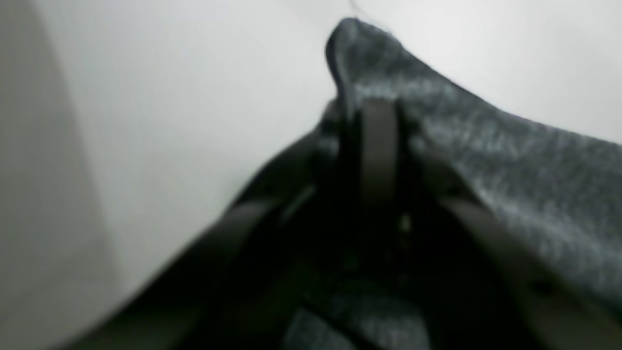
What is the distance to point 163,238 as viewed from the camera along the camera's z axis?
18.3 cm

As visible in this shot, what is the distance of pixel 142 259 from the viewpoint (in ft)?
0.600

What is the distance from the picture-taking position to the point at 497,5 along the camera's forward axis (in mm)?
188

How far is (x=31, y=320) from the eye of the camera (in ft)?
0.599

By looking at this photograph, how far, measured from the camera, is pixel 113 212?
7.31 inches

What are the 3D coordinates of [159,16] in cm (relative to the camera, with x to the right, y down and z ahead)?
(-6.7, -7.1, 19.3)

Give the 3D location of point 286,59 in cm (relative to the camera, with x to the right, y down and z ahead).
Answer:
(-1.0, -5.2, 18.9)

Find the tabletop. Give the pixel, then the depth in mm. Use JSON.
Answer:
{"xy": [166, 23], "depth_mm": 193}

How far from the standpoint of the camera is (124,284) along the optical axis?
0.182m

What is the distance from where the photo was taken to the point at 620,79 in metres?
0.184

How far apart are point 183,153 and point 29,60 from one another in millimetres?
80

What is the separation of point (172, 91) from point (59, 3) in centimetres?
6.6

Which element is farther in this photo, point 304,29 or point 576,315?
point 304,29

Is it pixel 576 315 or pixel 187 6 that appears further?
pixel 187 6

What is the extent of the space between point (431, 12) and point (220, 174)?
0.122 metres

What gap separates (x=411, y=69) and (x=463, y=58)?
31mm

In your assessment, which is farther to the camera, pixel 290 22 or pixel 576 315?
pixel 290 22

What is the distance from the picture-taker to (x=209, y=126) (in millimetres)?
187
